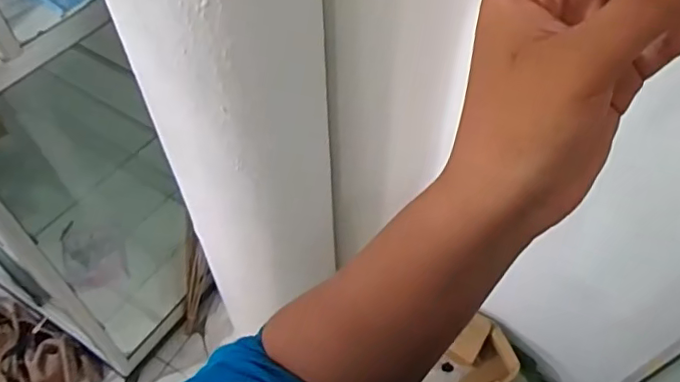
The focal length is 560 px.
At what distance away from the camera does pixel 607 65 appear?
0.653 feet

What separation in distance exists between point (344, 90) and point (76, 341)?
1034 mm

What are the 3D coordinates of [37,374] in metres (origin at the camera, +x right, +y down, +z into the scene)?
(-0.783, 0.478, 1.489)

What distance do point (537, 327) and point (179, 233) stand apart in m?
0.893

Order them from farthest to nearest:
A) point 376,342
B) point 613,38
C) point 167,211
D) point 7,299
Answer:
point 7,299 > point 167,211 > point 376,342 > point 613,38

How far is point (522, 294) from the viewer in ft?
3.837

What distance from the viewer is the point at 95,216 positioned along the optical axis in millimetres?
1333

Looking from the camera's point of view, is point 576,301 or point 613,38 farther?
point 576,301

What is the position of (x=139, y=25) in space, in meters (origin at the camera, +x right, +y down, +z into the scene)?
(-0.242, -0.199, 0.708)

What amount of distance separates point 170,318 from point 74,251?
308mm

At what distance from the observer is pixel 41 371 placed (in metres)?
1.489

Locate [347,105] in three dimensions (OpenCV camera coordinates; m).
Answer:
(0.015, -0.153, 1.024)

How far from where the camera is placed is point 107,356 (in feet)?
4.873

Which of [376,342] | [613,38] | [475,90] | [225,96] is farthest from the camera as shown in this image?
[225,96]

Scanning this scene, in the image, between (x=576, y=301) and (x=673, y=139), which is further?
(x=576, y=301)

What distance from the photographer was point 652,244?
0.868 metres

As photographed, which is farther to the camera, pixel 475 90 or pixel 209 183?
pixel 209 183

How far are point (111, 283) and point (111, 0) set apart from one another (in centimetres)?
90.0

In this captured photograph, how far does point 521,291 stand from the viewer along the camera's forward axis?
116.6 centimetres

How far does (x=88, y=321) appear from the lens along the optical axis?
1.397 metres

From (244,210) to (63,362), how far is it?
88.3 cm

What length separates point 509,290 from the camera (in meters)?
1.193

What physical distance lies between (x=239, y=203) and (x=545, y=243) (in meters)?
0.585
